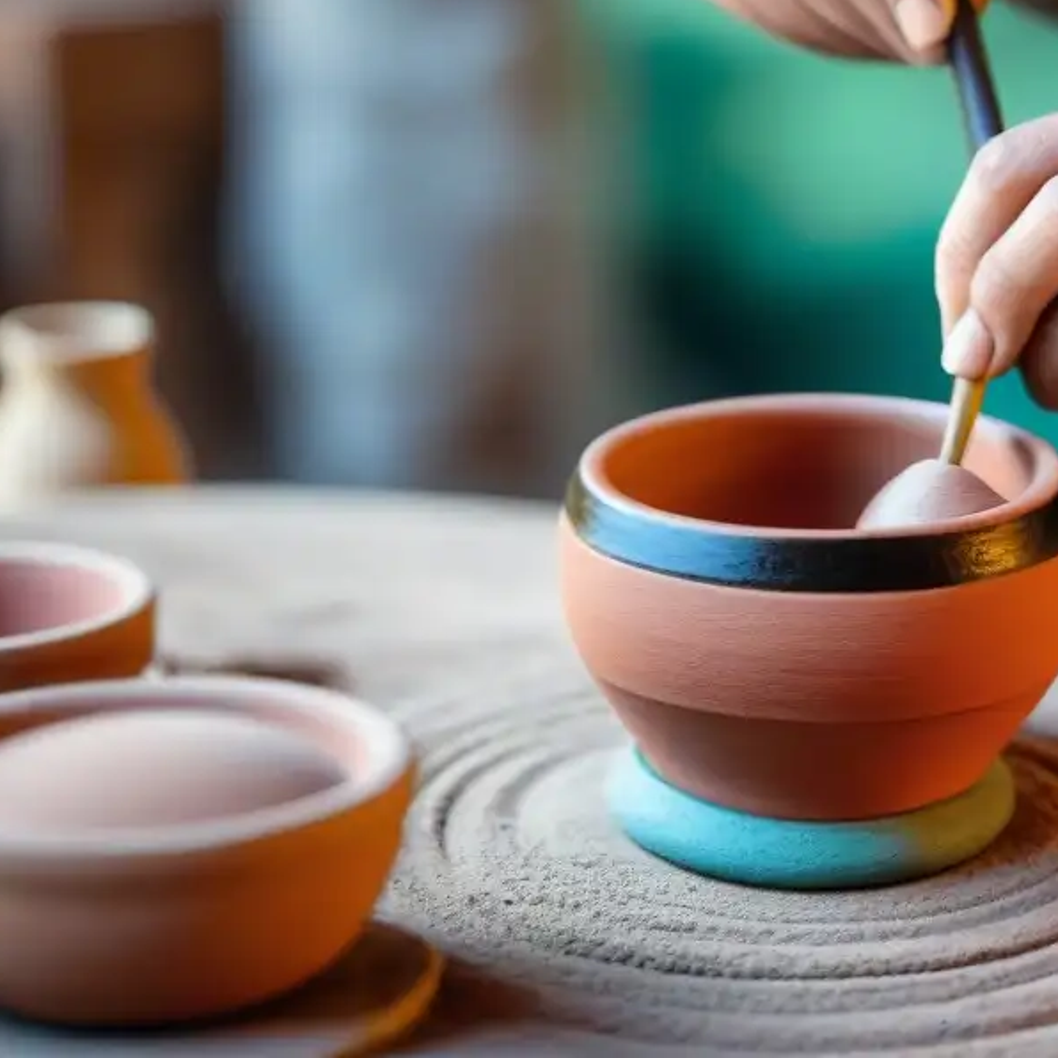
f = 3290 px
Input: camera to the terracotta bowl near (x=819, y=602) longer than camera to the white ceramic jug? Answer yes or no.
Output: no
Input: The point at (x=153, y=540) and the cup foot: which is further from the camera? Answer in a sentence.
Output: Comparing the point at (x=153, y=540) with the cup foot, the object at greater depth is the point at (x=153, y=540).
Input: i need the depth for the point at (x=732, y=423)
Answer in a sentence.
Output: Relative to the camera, the point at (x=732, y=423) sits at a depth of 76.2 centimeters.
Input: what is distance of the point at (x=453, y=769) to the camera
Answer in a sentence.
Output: The point at (x=453, y=769) appears at a camera distance of 75.4 centimeters.
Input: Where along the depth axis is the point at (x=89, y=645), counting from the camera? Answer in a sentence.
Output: The range from the camera to the point at (x=89, y=645) is 70.4 centimeters.
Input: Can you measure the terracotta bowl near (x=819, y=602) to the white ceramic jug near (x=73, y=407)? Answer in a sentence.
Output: The distance from the terracotta bowl near (x=819, y=602) to the white ceramic jug near (x=73, y=407) is 36.6 centimeters.
